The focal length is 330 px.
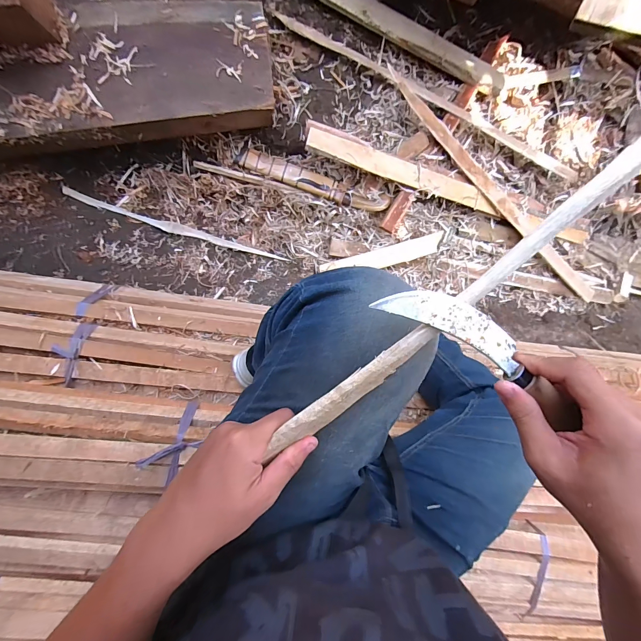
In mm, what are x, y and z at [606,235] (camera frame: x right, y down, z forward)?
(967, -288, 1106)

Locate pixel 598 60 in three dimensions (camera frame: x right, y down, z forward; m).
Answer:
(0.776, -0.727, 0.914)

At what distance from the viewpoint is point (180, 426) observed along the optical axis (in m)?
0.547

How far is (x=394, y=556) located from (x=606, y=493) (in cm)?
19.5

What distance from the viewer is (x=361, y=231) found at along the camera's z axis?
1018mm

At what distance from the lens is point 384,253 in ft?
3.377

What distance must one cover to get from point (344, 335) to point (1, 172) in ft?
3.909

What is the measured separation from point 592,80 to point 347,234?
2.676 ft

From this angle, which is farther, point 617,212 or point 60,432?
point 617,212

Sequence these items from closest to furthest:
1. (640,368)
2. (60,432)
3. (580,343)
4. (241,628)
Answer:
(241,628), (60,432), (640,368), (580,343)

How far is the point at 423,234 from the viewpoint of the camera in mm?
1040

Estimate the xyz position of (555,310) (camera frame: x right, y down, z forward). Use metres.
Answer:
(0.798, -0.036, 1.110)

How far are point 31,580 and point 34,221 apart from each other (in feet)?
2.732

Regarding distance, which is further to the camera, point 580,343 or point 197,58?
point 580,343

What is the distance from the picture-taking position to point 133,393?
0.644 metres

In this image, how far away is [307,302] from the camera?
0.299 m

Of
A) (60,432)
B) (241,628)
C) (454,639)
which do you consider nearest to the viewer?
(241,628)

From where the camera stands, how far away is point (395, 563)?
306 mm

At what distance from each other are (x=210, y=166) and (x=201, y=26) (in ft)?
1.021

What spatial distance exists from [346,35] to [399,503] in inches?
44.65

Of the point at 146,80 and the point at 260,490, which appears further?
the point at 146,80

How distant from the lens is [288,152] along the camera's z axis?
37.71 inches

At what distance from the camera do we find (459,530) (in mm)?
448
